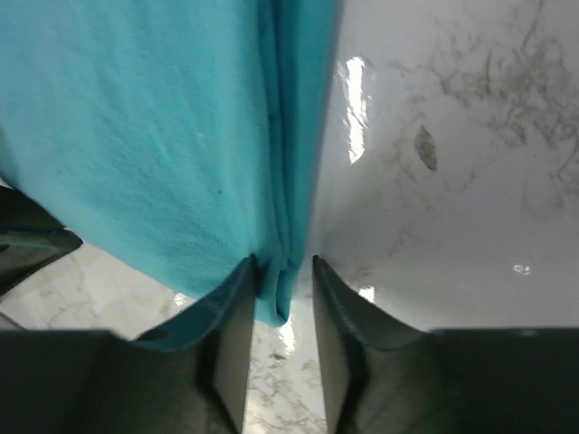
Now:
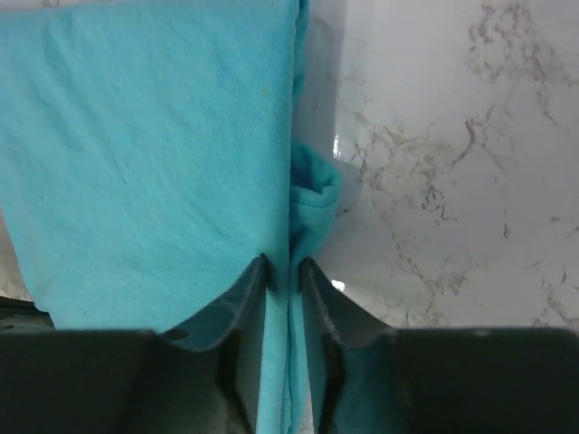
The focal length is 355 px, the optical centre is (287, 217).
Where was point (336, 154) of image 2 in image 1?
moved
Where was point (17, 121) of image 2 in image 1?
out of view
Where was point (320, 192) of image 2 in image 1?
moved
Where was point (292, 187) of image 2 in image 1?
moved
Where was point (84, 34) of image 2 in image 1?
out of view
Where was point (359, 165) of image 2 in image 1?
moved
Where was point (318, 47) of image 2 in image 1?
out of view
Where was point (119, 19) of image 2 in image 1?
out of view
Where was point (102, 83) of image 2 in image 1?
out of view
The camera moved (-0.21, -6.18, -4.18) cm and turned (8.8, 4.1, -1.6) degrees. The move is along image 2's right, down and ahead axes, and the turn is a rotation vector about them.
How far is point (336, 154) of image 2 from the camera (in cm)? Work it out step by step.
Same point in image 1: it moved, so can't triangulate
Estimated depth ≈ 13.0 cm
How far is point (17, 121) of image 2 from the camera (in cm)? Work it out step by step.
Same point in image 1: out of view, so can't triangulate
Estimated depth ≈ 19.0 cm
